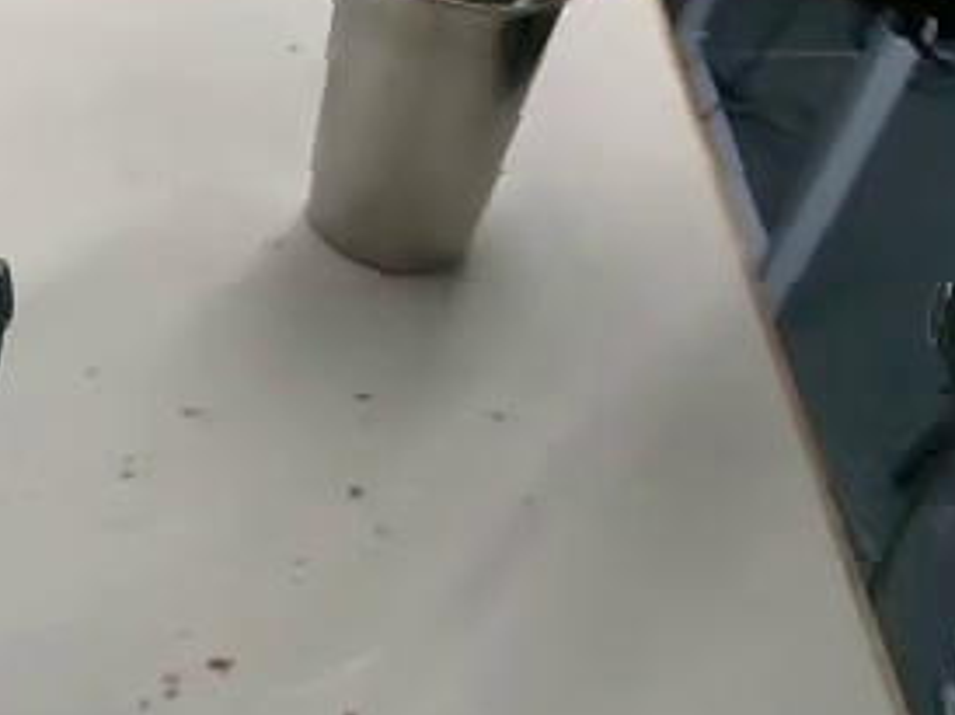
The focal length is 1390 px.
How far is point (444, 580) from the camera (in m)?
0.28
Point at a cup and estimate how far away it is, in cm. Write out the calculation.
Location: (430, 92)
Edges: (329, 77), (520, 97)
Apparent span = sqrt((520 - 329)^2 + (97 - 77)^2) = 192 px
True span ≈ 4.8 cm
Distance from the camera = focal length * true span / apparent span = 1390 * 4.8 / 192 = 34.8 cm
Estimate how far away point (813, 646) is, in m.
0.29
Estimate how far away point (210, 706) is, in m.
0.25
